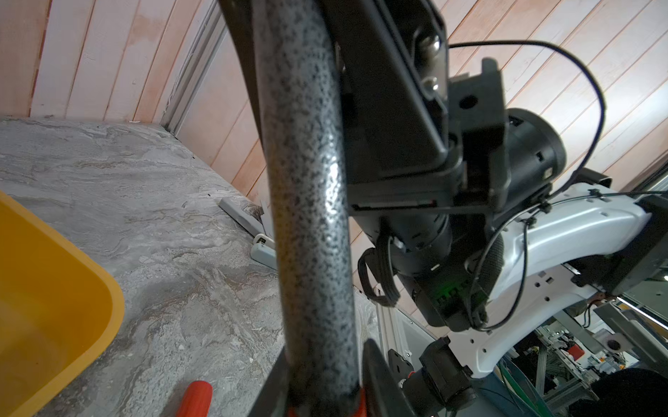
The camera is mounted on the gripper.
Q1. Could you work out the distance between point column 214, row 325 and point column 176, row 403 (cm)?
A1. approximately 8.7 centimetres

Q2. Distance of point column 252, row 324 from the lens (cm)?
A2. approximately 34.1 centimetres

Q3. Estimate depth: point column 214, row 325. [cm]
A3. approximately 30.2 centimetres

